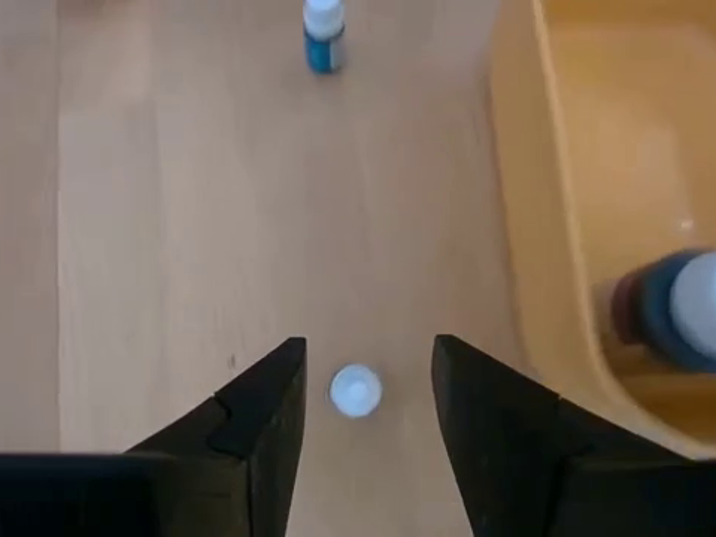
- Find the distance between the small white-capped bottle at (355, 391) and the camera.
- 16.2 centimetres.
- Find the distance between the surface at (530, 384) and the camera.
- 8.1 centimetres.
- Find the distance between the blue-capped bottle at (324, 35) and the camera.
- 21.5 centimetres.
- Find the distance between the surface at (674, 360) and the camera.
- 13.4 centimetres.
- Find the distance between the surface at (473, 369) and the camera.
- 8.6 centimetres.
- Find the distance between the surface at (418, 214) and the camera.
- 22.3 centimetres.
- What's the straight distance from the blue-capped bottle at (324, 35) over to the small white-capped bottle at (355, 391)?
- 15.5 centimetres.
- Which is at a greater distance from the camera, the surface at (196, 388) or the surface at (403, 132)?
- The surface at (403, 132).
